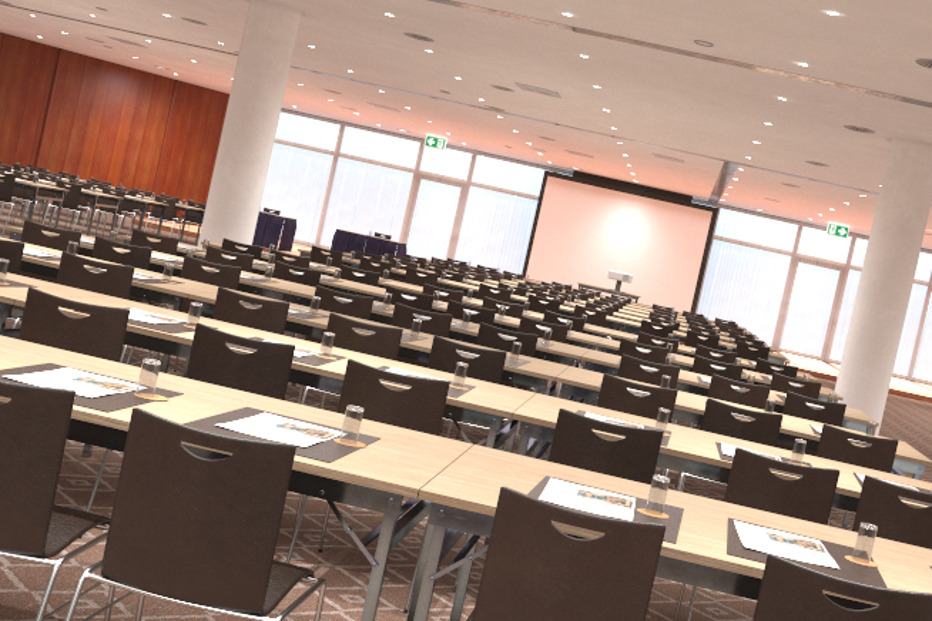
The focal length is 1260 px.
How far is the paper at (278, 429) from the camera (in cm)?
390.8
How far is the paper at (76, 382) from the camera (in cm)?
393.6
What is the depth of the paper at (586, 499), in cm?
388.1
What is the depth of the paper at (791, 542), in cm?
385.2
